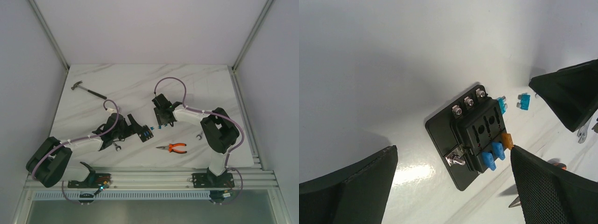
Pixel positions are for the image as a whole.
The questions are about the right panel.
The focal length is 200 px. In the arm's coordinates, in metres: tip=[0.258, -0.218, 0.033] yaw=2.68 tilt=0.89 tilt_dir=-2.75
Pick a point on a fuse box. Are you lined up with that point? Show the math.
Fuse box: at (474, 136)
Spot straight below the gripper: (432, 142)
Error right in the image ~ 0.034 m
Error up in the image ~ 0.002 m
Image right, in the arm's axes = (cos(yaw), sin(yaw)) = (cos(2.68), sin(2.68)) = (-0.895, 0.445)
Image up, in the arm's axes = (-sin(yaw), cos(yaw)) = (-0.445, -0.895)
Move = error right * image right + error up * image up = 0.034 * (-0.895, 0.445) + 0.002 * (-0.445, -0.895) = (-0.031, 0.013) m
Goal = tip + move = (0.258, -0.218) + (-0.031, 0.013) = (0.227, -0.205) m
Length of the move = sqrt((-0.031)**2 + 0.013**2) = 0.034 m
Lined up (within 0.02 m)? 0.034 >= 0.02, so no
